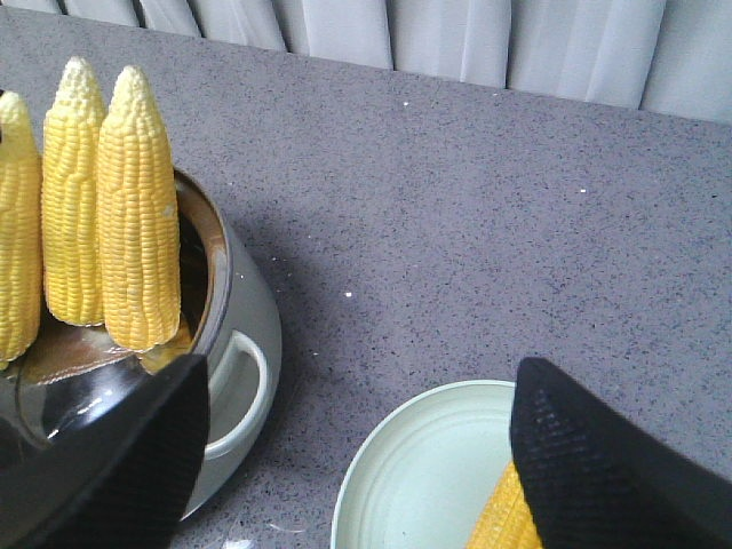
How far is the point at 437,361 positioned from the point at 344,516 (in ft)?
0.423

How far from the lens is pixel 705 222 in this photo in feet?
1.537

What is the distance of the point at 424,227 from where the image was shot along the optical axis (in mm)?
498

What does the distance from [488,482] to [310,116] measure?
1.300 ft

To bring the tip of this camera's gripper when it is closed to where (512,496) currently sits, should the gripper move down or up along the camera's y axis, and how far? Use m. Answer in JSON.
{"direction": "down", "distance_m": 0.108}

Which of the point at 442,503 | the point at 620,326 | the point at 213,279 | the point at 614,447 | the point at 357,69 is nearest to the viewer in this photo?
the point at 614,447

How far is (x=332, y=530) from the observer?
34.3 centimetres

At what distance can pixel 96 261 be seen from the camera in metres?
0.370

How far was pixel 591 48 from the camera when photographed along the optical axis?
0.522 metres

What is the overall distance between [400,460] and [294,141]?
337 mm

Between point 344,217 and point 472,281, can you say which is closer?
point 472,281

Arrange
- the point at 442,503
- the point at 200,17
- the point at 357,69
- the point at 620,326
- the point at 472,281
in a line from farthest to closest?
the point at 200,17, the point at 357,69, the point at 472,281, the point at 620,326, the point at 442,503

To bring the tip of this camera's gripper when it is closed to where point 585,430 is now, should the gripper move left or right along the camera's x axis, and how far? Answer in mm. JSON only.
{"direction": "right", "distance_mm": 34}

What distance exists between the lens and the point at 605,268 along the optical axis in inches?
17.90

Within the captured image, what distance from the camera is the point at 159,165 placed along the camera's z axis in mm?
333

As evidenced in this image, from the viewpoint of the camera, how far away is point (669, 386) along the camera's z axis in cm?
39.6

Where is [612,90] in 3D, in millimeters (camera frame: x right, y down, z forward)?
(237, -159, 543)

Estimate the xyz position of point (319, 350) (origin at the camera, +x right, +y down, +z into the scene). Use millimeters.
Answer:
(-35, 74, 441)

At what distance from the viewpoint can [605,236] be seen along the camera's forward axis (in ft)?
1.547

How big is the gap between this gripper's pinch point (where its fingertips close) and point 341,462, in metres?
0.294

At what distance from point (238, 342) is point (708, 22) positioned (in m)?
0.459

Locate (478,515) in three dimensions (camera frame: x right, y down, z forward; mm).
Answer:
(72, 163, 358)

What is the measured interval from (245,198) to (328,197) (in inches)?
3.17

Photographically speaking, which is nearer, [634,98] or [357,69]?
[634,98]

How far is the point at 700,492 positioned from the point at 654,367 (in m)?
0.375

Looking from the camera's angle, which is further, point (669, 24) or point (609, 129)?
point (609, 129)

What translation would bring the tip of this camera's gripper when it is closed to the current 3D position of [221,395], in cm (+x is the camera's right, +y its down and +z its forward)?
(-7.9, 4.7, 19.3)
